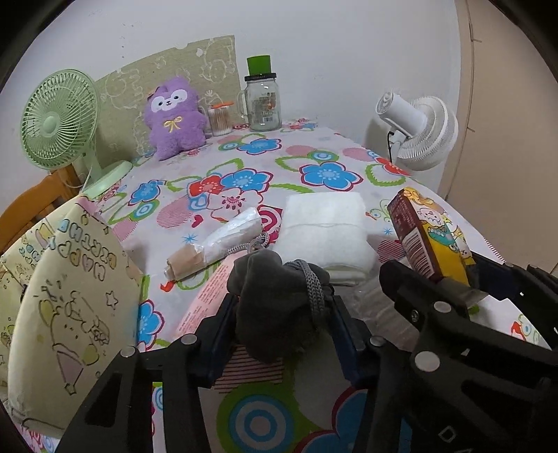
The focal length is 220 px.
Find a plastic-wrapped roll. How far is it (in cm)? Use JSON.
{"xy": [223, 240], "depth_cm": 16.6}
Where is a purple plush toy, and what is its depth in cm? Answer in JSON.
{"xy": [174, 118], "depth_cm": 37.7}
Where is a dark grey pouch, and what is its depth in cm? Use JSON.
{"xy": [276, 307], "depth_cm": 9.6}
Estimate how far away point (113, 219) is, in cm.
25.8
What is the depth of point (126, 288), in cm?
13.6
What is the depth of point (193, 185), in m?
0.291
